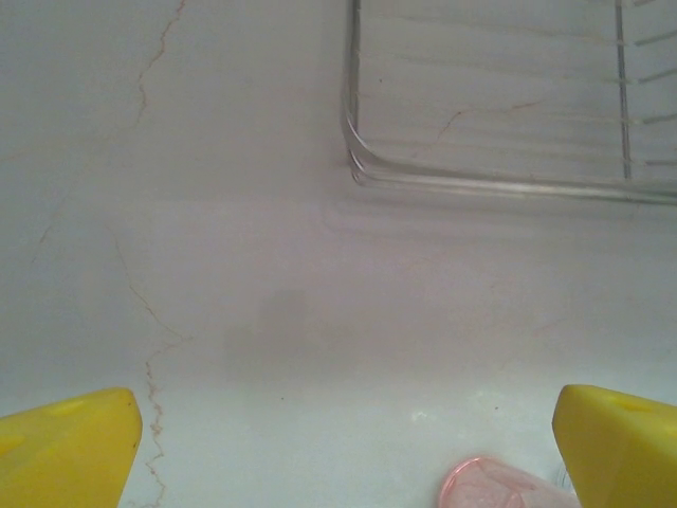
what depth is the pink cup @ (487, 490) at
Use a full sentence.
The distance from the camera to the pink cup @ (487, 490) is 26.6 centimetres.
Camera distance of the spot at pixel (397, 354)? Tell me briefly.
The depth of the spot at pixel (397, 354) is 27.6 centimetres.
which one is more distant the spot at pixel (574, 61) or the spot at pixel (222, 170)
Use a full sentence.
Looking at the spot at pixel (574, 61) and the spot at pixel (222, 170), the one further back is the spot at pixel (574, 61).
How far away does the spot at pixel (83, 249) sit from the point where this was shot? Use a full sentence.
From the look of it, the spot at pixel (83, 249) is 25.8 centimetres from the camera.
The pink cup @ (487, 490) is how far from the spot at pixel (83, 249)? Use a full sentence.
The distance separating the spot at pixel (83, 249) and the pink cup @ (487, 490) is roughly 29.9 centimetres.
